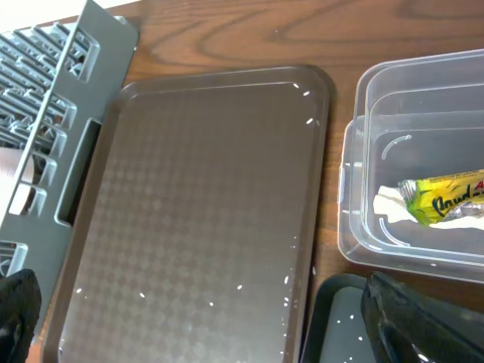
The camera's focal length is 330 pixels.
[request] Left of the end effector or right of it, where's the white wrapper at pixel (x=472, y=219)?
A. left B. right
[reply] B
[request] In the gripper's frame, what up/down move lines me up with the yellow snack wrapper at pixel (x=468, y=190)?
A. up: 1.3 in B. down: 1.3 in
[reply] B
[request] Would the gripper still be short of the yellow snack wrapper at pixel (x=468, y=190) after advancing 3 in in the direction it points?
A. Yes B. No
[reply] A
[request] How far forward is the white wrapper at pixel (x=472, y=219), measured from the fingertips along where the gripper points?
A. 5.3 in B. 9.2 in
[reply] A
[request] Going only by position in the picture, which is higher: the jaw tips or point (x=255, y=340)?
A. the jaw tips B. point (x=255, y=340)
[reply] A
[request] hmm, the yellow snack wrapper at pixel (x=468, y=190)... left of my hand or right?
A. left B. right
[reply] B
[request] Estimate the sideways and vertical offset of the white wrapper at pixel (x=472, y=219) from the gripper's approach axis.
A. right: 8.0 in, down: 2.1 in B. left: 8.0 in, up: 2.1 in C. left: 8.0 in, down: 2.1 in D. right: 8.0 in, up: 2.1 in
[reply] A
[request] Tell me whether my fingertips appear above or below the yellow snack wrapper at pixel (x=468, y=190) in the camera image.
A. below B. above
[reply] A
